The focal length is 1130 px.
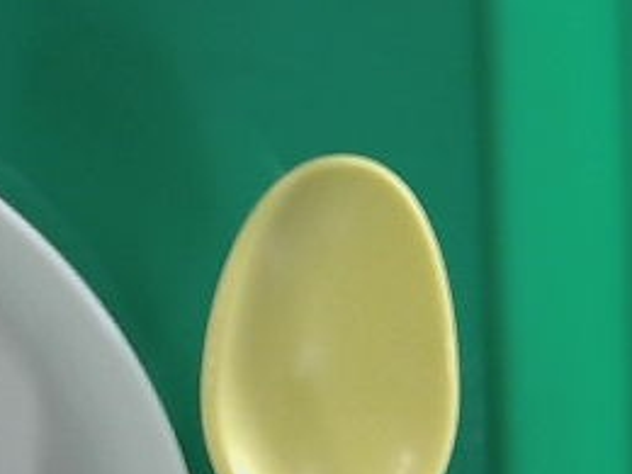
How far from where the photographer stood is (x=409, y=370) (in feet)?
0.498

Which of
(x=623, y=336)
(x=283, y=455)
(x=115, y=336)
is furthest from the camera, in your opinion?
(x=623, y=336)

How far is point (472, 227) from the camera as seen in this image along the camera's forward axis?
0.195 metres

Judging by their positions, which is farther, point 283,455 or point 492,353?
point 492,353

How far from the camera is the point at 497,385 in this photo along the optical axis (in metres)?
0.200

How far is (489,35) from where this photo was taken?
190mm

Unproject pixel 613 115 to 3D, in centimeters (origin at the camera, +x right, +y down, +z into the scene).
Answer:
(5.0, -2.1, 19.4)

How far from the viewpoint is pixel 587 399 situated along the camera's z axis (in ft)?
0.663

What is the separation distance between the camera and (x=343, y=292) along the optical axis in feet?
0.503

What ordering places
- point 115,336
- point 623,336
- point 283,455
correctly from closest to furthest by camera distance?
point 283,455
point 115,336
point 623,336

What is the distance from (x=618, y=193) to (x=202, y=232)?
7.1 centimetres

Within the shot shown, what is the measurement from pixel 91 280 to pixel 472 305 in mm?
65

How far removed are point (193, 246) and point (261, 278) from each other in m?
0.036

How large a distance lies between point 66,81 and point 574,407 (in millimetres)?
103

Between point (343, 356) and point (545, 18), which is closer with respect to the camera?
point (343, 356)

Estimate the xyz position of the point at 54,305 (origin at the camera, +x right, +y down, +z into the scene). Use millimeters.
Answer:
(-41, 11, 178)

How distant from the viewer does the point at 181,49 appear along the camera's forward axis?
0.595 ft

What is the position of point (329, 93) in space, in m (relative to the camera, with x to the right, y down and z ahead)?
(0.002, -0.024, 0.187)

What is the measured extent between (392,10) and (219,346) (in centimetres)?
6.8

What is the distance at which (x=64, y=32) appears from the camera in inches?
6.99

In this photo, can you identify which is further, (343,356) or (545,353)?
(545,353)

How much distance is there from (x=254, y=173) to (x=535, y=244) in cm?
5.0

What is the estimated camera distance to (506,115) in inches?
7.58
